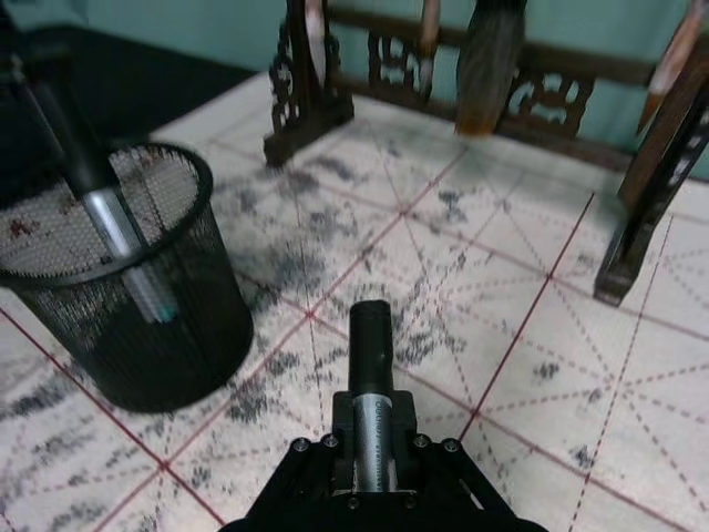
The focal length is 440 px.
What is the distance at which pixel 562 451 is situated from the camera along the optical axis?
184 mm

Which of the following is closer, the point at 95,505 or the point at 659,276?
the point at 95,505

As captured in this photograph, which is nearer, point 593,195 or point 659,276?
point 659,276

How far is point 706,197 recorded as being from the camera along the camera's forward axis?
291 millimetres

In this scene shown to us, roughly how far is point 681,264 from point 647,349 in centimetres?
7.3

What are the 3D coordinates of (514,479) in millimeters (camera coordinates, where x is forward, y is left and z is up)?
(178, -67, -88)

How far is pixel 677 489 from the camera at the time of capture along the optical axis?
171 mm

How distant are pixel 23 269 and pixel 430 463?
16.5 cm

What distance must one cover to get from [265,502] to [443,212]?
22.0 centimetres

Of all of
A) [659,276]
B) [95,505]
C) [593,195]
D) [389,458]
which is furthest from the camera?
[593,195]

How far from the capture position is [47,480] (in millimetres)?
186

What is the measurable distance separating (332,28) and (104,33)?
39.9 cm

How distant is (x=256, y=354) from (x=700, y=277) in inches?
9.88

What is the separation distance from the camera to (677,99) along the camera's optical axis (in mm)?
199

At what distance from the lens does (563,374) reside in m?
0.21

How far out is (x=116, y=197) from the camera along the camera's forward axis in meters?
0.18

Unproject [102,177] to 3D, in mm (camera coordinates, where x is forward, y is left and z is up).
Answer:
(178, 103, 36)

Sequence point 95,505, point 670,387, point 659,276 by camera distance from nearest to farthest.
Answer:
point 95,505 < point 670,387 < point 659,276

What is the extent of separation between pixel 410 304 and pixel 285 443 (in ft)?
0.32

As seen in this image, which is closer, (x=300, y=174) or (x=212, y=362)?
(x=212, y=362)

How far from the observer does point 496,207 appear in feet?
0.97

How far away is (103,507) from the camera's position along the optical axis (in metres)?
0.18

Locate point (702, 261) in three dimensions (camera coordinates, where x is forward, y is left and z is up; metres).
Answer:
(0.254, -0.206, 0.003)
